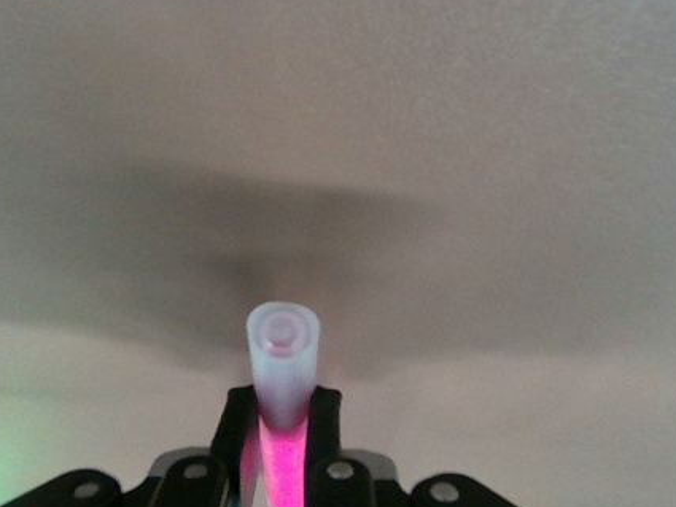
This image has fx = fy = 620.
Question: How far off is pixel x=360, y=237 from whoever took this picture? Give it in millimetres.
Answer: Approx. 133 mm.

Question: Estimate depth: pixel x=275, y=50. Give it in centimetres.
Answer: Approx. 9.6 cm.

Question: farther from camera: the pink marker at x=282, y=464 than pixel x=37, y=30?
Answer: Yes.

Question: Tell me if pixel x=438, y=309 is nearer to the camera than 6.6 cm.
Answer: No.

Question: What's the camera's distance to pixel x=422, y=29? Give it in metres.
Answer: Approx. 0.093 m.

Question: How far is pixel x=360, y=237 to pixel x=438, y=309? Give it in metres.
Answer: Approx. 0.034 m.

